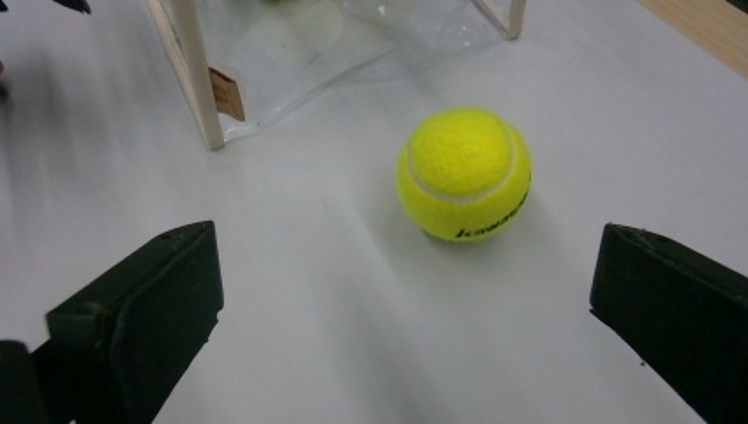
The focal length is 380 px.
(1) How broad is the tennis ball in millimetres? Digits only.
Solution: 60
